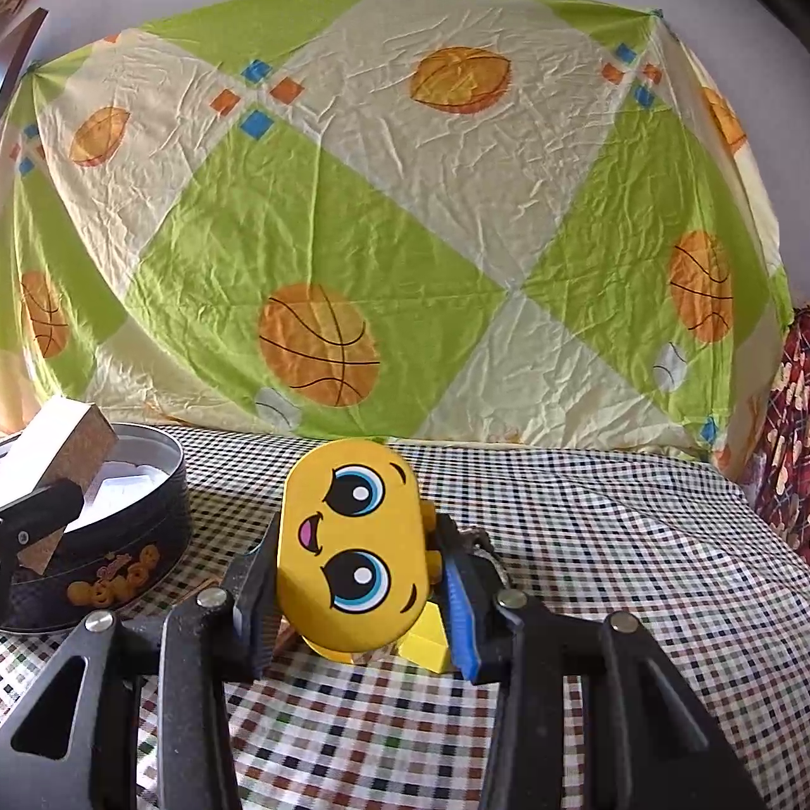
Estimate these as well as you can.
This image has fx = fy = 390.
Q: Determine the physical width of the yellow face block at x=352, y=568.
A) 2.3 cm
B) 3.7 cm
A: B)
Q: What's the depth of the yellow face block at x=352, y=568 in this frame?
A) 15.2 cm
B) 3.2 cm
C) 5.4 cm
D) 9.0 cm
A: D)
